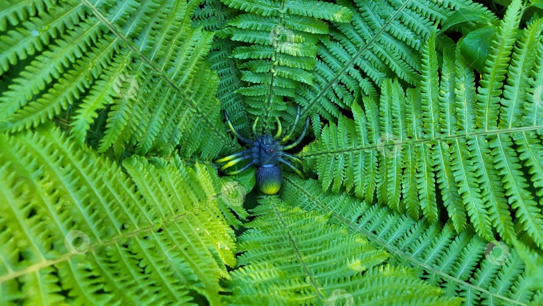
How much is the width of the toy spider located at x=265, y=155?
a) 10.4 centimetres b) 6.7 centimetres
-> a
